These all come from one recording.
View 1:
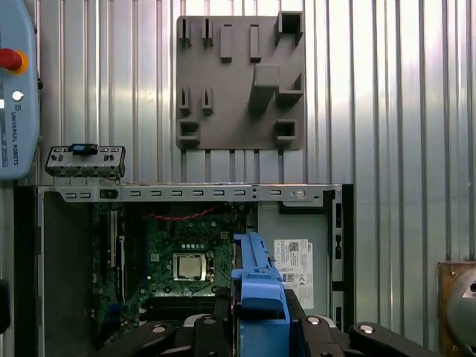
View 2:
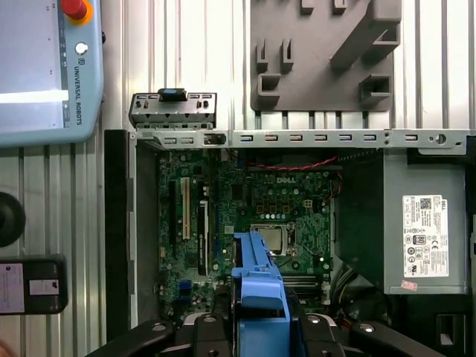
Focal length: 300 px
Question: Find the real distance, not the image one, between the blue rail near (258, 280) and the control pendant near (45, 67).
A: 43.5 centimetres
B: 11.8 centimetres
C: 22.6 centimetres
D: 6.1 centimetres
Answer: A: 43.5 centimetres

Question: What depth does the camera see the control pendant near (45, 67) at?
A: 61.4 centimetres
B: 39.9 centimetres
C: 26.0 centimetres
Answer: B: 39.9 centimetres

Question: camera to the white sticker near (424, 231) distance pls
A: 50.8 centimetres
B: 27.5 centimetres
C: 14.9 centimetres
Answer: B: 27.5 centimetres

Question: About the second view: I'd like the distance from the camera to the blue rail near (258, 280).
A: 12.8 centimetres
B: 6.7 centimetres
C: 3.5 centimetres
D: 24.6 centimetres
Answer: A: 12.8 centimetres

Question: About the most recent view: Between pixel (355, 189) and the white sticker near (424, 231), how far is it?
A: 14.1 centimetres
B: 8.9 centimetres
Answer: B: 8.9 centimetres

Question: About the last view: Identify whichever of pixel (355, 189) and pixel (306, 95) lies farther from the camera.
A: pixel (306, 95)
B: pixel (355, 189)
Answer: A: pixel (306, 95)

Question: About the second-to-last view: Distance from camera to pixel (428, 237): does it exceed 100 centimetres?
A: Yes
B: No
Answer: B: No

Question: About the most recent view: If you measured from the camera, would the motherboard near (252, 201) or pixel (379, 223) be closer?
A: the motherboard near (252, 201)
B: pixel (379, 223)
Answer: B: pixel (379, 223)

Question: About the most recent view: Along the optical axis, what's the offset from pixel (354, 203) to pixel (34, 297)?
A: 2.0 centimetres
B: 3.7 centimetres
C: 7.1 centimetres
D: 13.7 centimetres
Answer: C: 7.1 centimetres

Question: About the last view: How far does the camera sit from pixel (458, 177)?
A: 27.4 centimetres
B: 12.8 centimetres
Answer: A: 27.4 centimetres

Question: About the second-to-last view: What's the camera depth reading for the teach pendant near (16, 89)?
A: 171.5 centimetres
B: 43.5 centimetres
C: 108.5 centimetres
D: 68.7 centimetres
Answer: B: 43.5 centimetres

